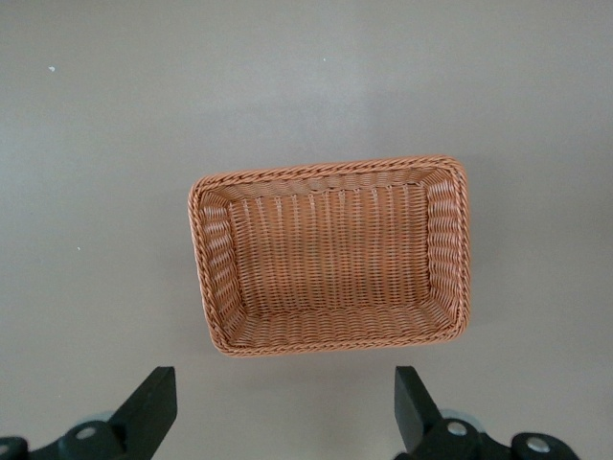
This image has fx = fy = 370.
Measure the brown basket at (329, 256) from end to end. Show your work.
True size ≈ 33.6 cm
Opposite edges: (198, 267), (468, 246)
Size in pixels = √((468 − 198)² + (267 − 246)²) = 271 px
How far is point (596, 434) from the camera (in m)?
0.57
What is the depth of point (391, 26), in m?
0.47
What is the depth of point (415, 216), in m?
0.51
